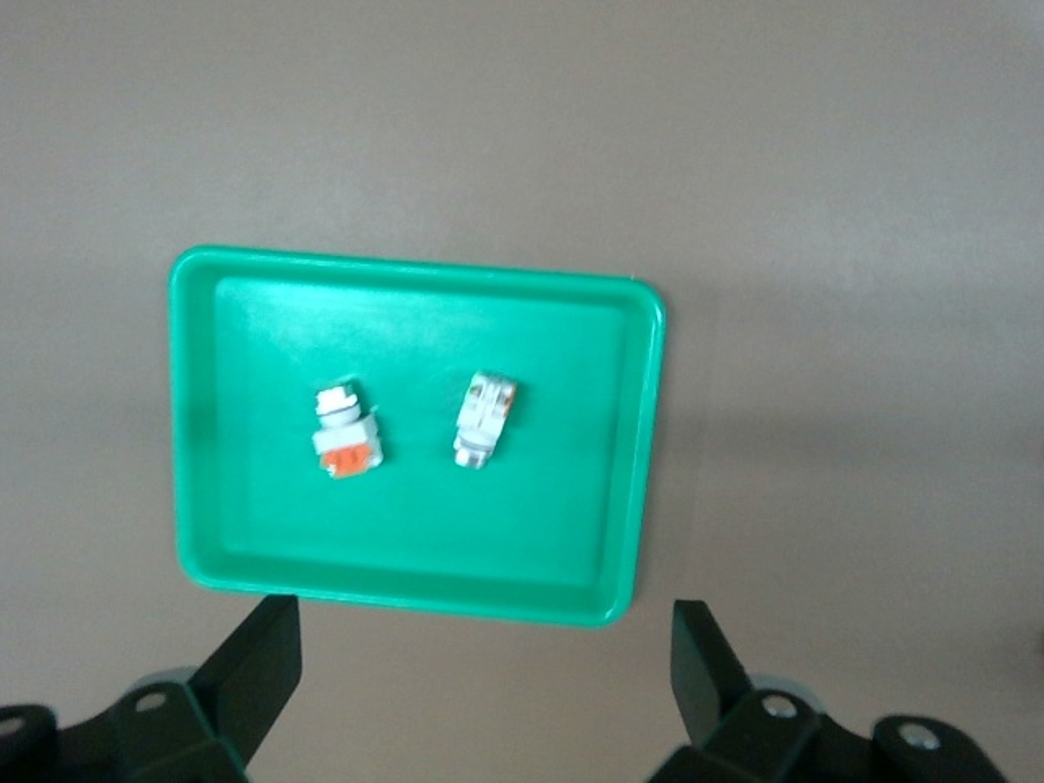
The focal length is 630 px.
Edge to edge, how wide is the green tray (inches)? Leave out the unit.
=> 13.2
